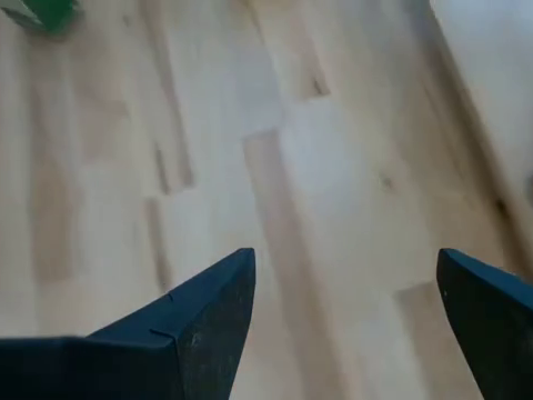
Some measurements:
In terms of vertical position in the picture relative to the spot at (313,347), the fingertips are further up.
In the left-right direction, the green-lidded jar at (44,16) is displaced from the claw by 23.7 cm to the left.
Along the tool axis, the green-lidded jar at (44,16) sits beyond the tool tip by 23.6 cm.
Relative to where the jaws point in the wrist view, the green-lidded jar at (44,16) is 9.6 cm up.
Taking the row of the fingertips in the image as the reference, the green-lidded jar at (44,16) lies above it.
